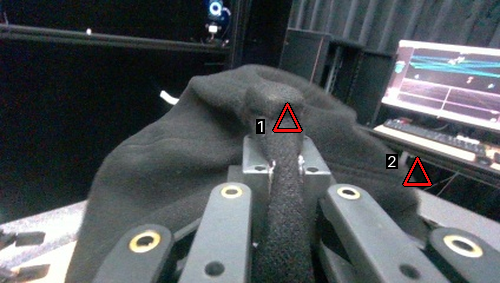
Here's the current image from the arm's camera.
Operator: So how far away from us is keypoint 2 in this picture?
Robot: 66.5 inches.
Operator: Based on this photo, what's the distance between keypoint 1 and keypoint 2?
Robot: 76.3 inches.
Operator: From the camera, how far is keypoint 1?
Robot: 4.2 inches.
